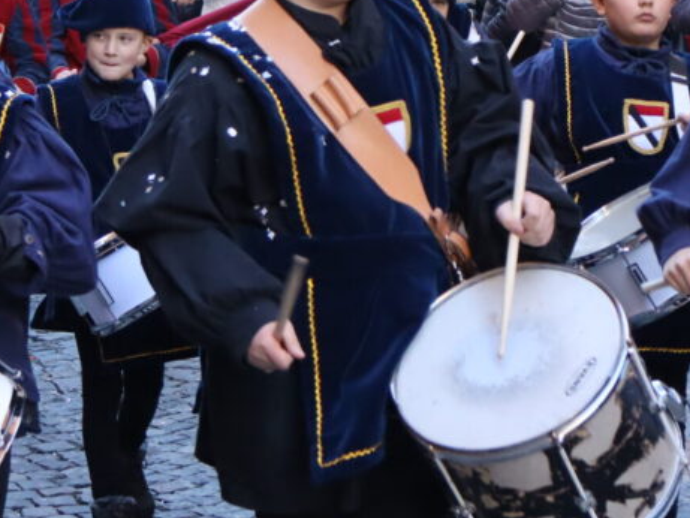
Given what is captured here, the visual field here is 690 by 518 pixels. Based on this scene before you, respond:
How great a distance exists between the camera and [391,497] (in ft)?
13.8

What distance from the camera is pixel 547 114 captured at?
21.0ft

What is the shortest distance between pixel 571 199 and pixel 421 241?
0.93 ft

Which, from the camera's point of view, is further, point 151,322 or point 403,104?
point 151,322

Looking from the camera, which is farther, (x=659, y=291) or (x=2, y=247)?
(x=659, y=291)

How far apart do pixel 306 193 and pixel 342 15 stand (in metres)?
0.35

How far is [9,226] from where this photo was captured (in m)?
4.38

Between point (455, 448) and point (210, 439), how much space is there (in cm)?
73

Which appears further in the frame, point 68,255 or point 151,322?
point 151,322

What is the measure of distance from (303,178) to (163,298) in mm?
328

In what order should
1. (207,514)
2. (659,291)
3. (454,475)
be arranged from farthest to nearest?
(207,514), (659,291), (454,475)

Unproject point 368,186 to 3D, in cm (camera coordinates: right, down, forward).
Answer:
(4, -13, 412)

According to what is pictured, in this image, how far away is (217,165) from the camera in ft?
13.5

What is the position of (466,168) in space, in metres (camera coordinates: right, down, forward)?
(0.23, -0.17, 4.32)

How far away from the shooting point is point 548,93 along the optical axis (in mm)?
6435

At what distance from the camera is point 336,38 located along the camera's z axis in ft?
13.8

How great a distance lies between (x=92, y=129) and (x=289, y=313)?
3.08 m

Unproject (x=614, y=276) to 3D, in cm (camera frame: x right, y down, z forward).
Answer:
(67, 4, 576)

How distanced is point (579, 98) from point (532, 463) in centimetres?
274

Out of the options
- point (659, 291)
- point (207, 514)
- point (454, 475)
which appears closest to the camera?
point (454, 475)

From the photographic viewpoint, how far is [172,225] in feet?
13.3

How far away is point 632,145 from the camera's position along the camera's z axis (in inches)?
248

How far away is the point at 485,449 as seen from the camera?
3.75 m
